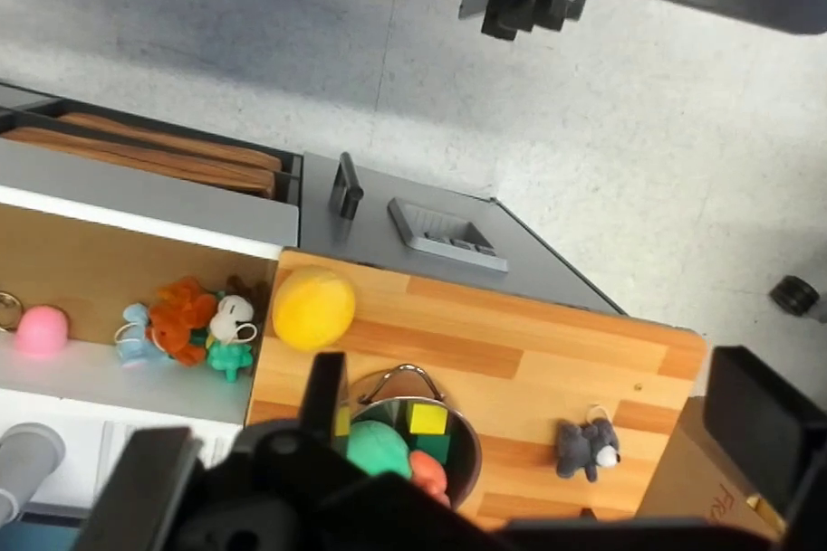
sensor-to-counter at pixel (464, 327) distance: 563 mm.
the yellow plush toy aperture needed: 62 mm.
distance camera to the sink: 592 mm.
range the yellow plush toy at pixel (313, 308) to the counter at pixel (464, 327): 131 mm.
